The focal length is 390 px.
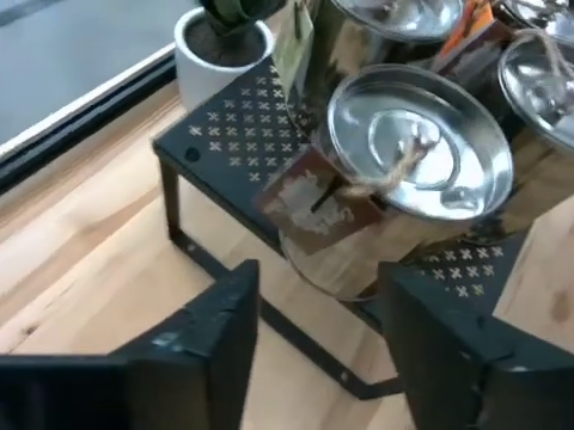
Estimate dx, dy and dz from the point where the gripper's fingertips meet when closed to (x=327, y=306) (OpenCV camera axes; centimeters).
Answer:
(2.7, 6.3, 24.3)

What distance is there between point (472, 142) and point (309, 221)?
0.078 meters

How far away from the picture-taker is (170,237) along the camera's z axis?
0.349m

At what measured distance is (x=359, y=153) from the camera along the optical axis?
14.6 centimetres

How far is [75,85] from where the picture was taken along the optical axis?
1.513 m

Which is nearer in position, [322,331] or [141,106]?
[322,331]

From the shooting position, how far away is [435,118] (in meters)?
0.168

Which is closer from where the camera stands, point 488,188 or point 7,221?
point 488,188

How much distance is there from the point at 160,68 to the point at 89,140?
11.3 cm

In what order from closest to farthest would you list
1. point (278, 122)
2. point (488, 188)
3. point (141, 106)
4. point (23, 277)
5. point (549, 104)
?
1. point (488, 188)
2. point (549, 104)
3. point (278, 122)
4. point (23, 277)
5. point (141, 106)

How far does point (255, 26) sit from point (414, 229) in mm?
331

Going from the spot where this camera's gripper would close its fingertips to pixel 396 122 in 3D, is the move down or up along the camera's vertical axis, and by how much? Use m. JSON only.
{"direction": "up", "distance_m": 0.059}

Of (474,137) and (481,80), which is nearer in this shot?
(474,137)

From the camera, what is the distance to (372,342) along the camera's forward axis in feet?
1.128

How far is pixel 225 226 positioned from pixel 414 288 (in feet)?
0.979

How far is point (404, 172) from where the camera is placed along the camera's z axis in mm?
148

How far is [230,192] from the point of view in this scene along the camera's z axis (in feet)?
0.755

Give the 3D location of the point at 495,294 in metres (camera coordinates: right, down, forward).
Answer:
(0.126, 0.048, 0.232)

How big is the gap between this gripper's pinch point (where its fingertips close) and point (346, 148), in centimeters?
5.8

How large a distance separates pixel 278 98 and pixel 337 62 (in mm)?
80

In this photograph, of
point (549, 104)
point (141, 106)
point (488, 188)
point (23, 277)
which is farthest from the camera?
point (141, 106)

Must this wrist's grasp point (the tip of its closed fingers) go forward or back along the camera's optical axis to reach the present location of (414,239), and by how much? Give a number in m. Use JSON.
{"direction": "forward", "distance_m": 0.044}

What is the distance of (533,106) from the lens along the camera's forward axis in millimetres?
176

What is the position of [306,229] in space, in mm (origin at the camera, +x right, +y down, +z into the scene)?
(9, 7, 168)

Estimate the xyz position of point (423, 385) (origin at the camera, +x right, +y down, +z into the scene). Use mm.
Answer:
(28, 35, 78)

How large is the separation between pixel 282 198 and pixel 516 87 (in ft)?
0.402

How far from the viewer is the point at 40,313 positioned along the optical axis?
303 mm
